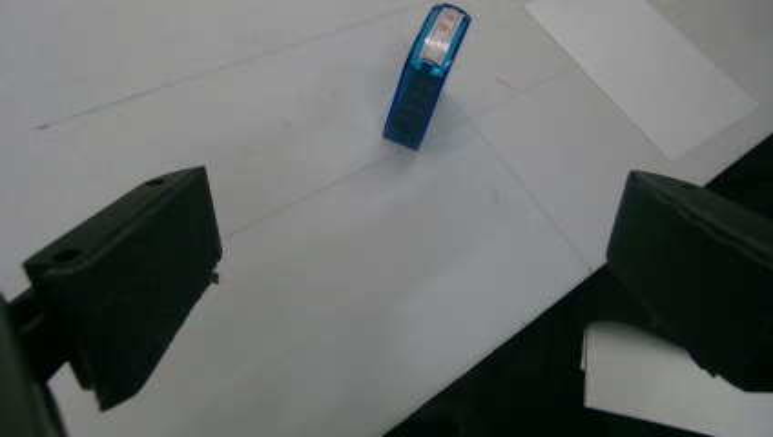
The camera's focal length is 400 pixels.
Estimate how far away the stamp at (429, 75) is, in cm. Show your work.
Actual size ≈ 1.9 cm
Endpoints: (404, 65), (444, 82)
Size in pixels = √((444 - 404)² + (82 - 65)²) = 43 px
Distance = focal length · actual size / size in pixels = 400 · 1.9 / 43 = 17.7 cm
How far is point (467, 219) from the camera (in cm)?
20.2
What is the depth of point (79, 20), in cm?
21.3
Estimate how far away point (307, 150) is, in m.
0.202
